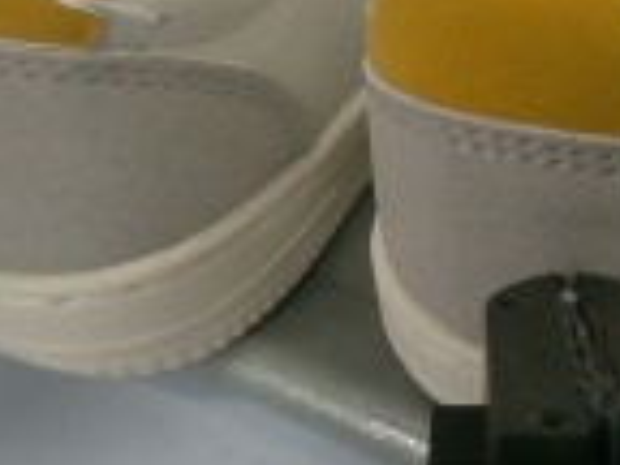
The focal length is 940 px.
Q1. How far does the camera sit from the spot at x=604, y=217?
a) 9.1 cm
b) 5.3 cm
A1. a)

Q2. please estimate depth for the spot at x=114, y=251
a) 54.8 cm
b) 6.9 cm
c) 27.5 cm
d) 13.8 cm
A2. d)

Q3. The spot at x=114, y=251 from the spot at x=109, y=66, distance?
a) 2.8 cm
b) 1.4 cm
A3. a)

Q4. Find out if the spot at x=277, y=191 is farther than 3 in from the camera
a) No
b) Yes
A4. b)

